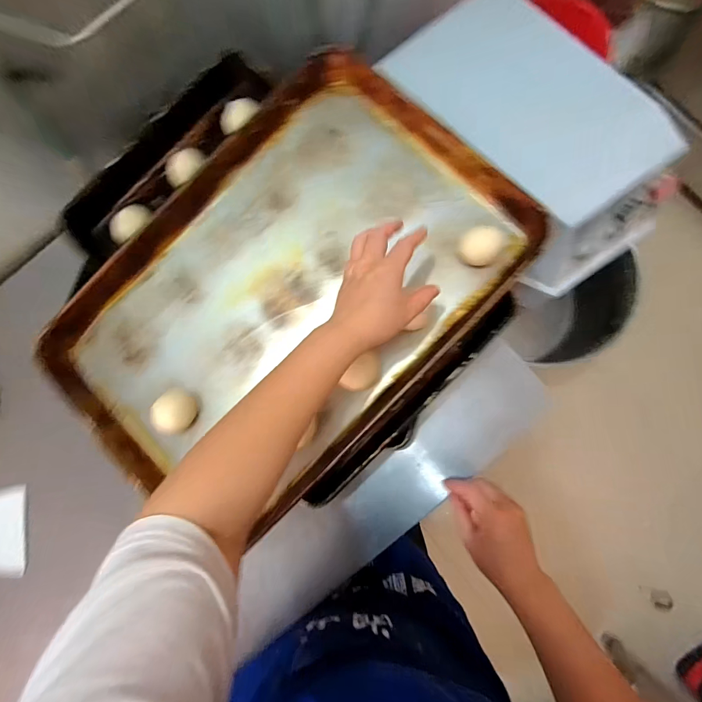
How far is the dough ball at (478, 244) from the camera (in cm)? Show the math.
Opposite edges: (457, 245), (504, 245)
Physical size ≈ 6.0 cm
Size in the image = 504 - 457 = 47 px
Focal length ≈ 360 px
Distance = focal length · physical size / size in the image = 360 · 6.0 / 47 = 46.0 cm
